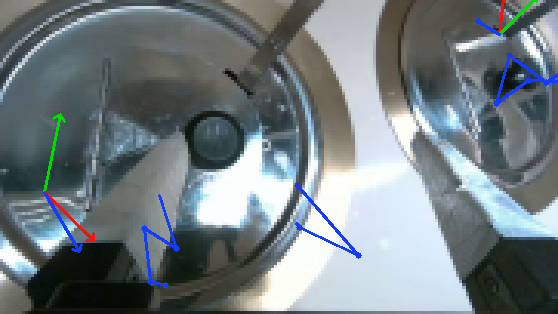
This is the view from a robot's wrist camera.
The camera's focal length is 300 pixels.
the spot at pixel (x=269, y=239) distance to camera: 23.9 cm
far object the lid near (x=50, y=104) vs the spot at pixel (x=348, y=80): The spot at pixel (x=348, y=80)
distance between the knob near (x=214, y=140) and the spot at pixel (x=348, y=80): 15.5 cm
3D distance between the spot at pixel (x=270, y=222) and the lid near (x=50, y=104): 18.2 cm
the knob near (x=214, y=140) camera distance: 21.6 cm
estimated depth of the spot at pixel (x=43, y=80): 20.5 cm
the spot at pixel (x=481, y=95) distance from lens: 33.4 cm
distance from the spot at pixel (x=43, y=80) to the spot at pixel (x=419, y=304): 35.9 cm
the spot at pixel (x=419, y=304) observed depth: 27.3 cm
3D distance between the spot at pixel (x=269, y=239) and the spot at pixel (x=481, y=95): 28.8 cm
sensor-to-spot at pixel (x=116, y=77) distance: 22.2 cm
